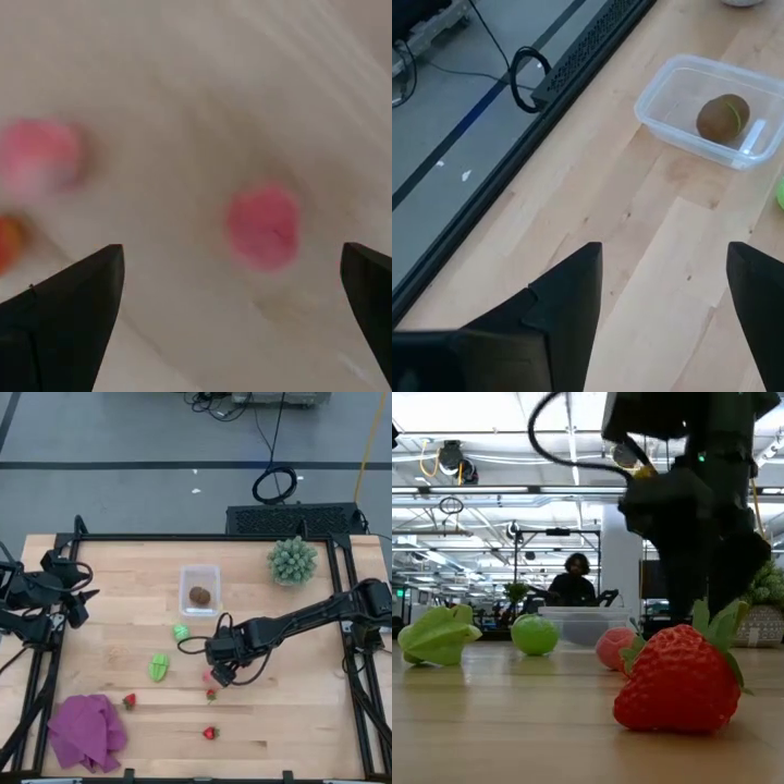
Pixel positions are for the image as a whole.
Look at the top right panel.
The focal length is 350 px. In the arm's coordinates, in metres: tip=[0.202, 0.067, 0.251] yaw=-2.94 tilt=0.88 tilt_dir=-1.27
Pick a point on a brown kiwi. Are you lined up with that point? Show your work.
Brown kiwi: at (722, 116)
Going straight down, the gripper lands at: (680, 356)
Offset right in the picture ≈ 0.063 m
Offset up in the picture ≈ 0.245 m
Picture right, in the arm's axes = (cos(yaw), sin(yaw)) = (cos(-2.94), sin(-2.94)) = (-0.980, -0.200)
Picture up, in the arm's axes = (-sin(yaw), cos(yaw)) = (0.200, -0.980)
Move = offset right × picture right + offset up × picture up = 0.063 × (-0.980, -0.200) + 0.245 × (0.200, -0.980) = (-0.013, -0.253) m
New position = tip + move = (0.202, 0.067) + (-0.013, -0.253) = (0.189, -0.186) m
Distance to move = √((-0.013)² + (-0.253)²) = 0.253 m
Lined up (within 0.02 m)? 0.253 ≥ 0.02, so no
